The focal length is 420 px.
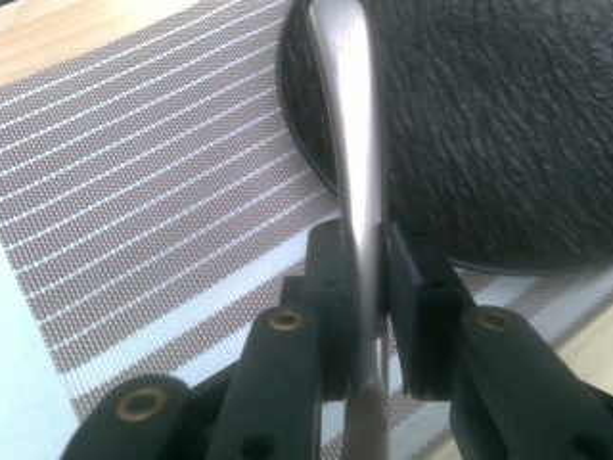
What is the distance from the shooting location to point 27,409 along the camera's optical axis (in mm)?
166

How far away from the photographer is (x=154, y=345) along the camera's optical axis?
17.4 cm

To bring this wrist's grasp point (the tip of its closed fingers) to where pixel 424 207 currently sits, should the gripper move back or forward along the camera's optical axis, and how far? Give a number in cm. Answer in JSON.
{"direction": "forward", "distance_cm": 6.6}

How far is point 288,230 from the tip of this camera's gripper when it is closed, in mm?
82

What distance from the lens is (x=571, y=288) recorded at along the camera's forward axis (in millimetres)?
182

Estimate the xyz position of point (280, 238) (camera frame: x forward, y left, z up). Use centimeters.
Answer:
(19.0, 1.1, -0.4)

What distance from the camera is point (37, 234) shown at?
19.1 cm

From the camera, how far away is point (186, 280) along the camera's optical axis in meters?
0.184

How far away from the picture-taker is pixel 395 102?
0.202 m

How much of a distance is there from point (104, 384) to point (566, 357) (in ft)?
0.620

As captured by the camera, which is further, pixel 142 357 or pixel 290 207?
pixel 290 207

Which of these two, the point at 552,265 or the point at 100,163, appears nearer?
the point at 552,265

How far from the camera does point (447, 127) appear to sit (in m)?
0.198

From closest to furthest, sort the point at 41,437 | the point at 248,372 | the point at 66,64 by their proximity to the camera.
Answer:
1. the point at 248,372
2. the point at 41,437
3. the point at 66,64

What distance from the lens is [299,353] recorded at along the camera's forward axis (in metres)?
0.063

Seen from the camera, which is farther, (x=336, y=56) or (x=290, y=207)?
(x=290, y=207)

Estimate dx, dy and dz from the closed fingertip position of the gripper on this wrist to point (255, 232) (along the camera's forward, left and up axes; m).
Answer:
(0.078, 0.038, 0.006)

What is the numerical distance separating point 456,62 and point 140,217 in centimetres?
17.5

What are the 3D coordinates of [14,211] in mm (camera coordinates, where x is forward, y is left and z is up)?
(195, 133, 8)

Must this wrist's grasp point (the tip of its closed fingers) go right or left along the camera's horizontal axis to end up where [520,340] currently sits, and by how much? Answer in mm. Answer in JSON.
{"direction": "right", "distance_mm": 19}

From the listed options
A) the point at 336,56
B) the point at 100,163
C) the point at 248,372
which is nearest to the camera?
the point at 248,372

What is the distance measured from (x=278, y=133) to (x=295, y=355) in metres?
0.162

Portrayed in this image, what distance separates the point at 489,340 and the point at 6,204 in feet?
0.703

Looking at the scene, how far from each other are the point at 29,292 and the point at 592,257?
239mm

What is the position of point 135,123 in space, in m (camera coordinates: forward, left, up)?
(0.212, 0.085, 0.053)

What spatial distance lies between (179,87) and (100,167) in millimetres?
57

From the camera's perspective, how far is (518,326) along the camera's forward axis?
0.223ft
